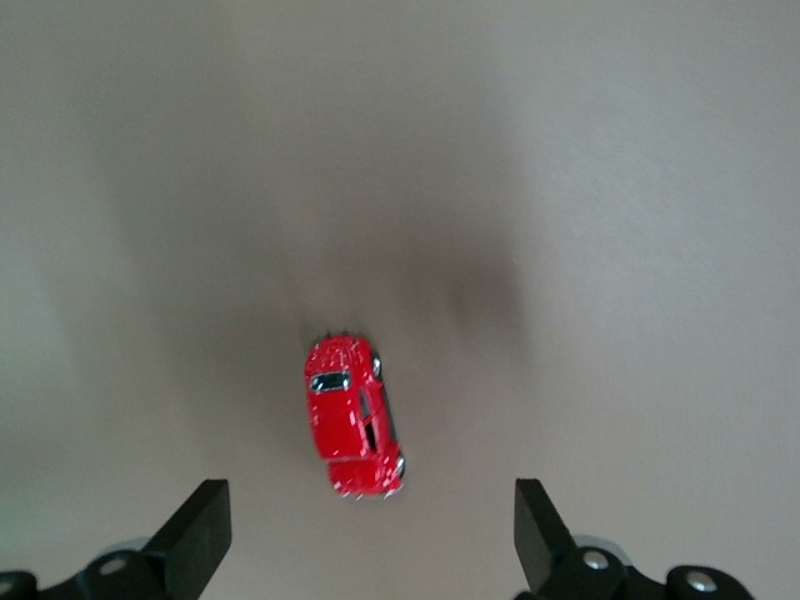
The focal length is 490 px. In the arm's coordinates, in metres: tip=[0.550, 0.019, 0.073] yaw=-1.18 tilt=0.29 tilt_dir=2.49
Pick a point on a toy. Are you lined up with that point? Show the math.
Toy: at (351, 421)
Spot straight below the gripper: (424, 391)
Offset right in the picture ≈ -0.028 m
Offset up in the picture ≈ -0.006 m
Picture right, in the arm's axes = (cos(yaw), sin(yaw)) = (cos(-1.18), sin(-1.18)) = (0.381, -0.925)
Picture up, in the arm's axes = (-sin(yaw), cos(yaw)) = (0.925, 0.381)
Move = offset right * picture right + offset up * picture up = -0.028 * (0.381, -0.925) + (-0.006) * (0.925, 0.381) = (-0.016, 0.024) m
Target = tip + move = (0.550, 0.019) + (-0.016, 0.024) = (0.534, 0.043) m
Distance to move = sqrt((-0.016)^2 + 0.024^2) = 0.029 m
Lined up (within 0.02 m)? 0.029 >= 0.02, so no
